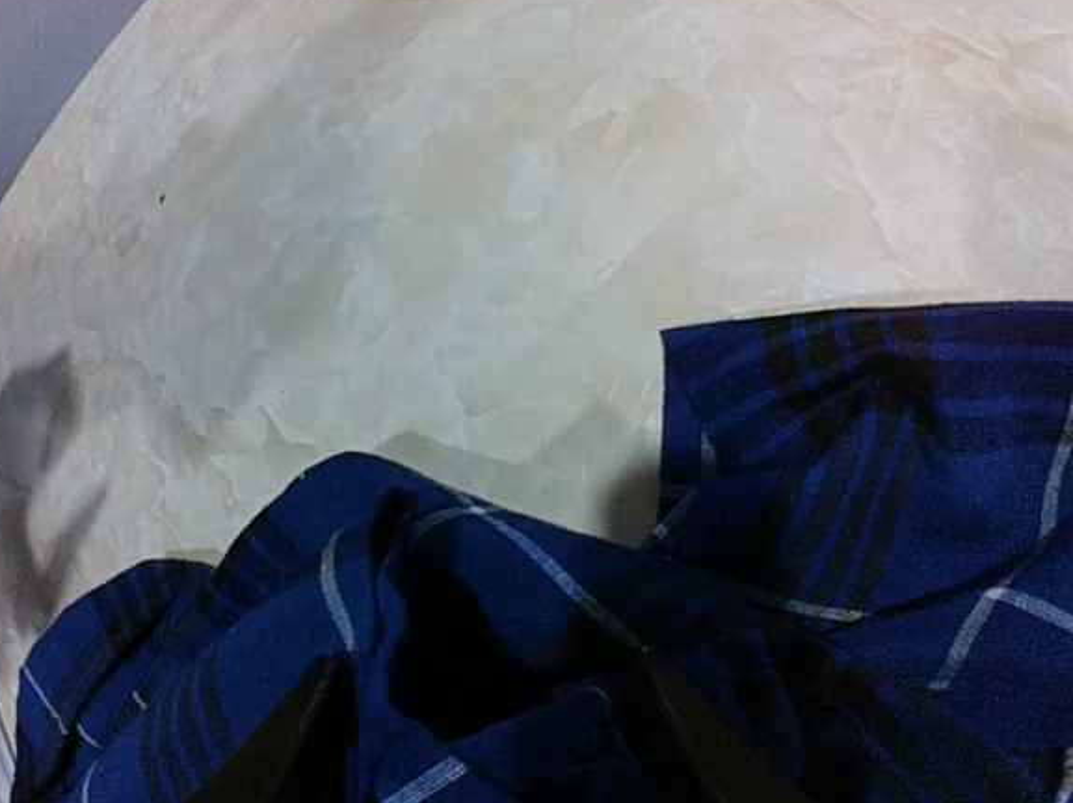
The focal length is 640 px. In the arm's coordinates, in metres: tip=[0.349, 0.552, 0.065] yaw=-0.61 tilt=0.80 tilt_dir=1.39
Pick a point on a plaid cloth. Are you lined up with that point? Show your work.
Plaid cloth: pixel (852, 575)
Going straight down, the gripper lands at: (525, 665)
Gap right in the picture ≈ 0.062 m
Gap up in the picture ≈ 0.013 m
Picture right, in the arm's axes = (cos(yaw), sin(yaw)) = (cos(-0.61), sin(-0.61)) = (0.820, -0.573)
Picture up, in the arm's axes = (-sin(yaw), cos(yaw)) = (0.573, 0.820)
Move = gap right × picture right + gap up × picture up = 0.062 × (0.820, -0.573) + 0.013 × (0.573, 0.820) = (0.058, -0.025) m
New position = tip + move = (0.349, 0.552) + (0.058, -0.025) = (0.407, 0.527) m
Length of the move = √(0.058² + (-0.025)²) = 0.063 m
Lined up (within 0.02 m)? 0.063 ≥ 0.02, so no
